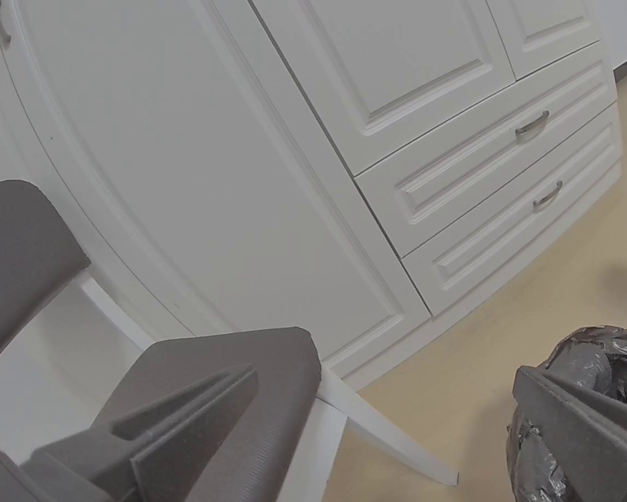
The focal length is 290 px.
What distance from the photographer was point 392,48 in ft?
1.250

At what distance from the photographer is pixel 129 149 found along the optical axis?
1.304 feet

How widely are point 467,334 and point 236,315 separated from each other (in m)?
0.505

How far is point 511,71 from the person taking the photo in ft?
1.324

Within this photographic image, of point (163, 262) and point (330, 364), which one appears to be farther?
point (330, 364)

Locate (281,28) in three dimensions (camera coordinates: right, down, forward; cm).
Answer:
(-6.3, -32.3, 35.7)

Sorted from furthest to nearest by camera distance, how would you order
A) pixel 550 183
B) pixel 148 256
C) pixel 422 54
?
pixel 550 183 > pixel 148 256 > pixel 422 54

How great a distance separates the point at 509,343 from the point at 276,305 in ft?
1.594

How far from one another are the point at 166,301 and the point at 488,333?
66.1 cm

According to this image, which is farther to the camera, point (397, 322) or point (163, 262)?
point (397, 322)

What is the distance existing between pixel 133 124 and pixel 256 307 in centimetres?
36.0

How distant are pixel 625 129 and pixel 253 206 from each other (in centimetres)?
143.2

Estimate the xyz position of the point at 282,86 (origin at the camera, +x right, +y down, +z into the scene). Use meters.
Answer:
(-0.055, -0.241, 0.391)

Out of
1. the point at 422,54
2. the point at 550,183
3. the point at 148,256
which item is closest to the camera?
the point at 422,54

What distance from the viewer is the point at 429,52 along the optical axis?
38.7 cm

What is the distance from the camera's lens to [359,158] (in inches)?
17.52

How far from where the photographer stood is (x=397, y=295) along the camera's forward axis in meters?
0.558

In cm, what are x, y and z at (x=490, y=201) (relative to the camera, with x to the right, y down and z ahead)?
(36.0, -10.0, 50.5)

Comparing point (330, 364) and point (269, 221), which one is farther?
point (330, 364)

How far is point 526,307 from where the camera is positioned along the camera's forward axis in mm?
529

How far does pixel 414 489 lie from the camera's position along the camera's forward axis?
0.409m

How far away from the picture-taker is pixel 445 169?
1.525ft

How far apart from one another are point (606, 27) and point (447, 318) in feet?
6.541
